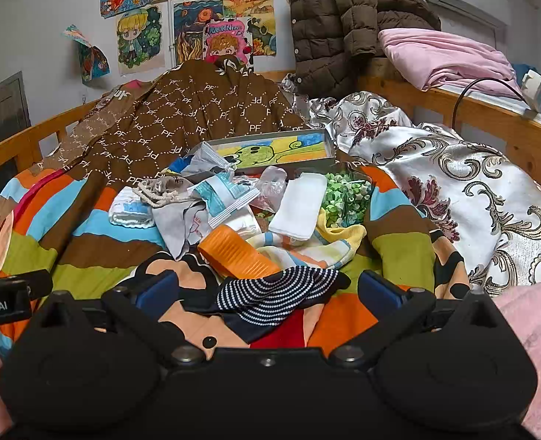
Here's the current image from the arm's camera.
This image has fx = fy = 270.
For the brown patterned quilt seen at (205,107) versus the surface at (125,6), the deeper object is the surface at (125,6).
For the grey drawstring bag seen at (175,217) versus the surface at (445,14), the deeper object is the surface at (445,14).
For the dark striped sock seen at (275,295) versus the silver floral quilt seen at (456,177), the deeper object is the silver floral quilt.
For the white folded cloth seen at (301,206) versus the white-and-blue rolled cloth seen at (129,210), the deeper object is the white-and-blue rolled cloth.
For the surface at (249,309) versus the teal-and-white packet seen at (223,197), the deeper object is the teal-and-white packet seen at (223,197).
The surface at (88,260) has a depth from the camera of 329 mm.
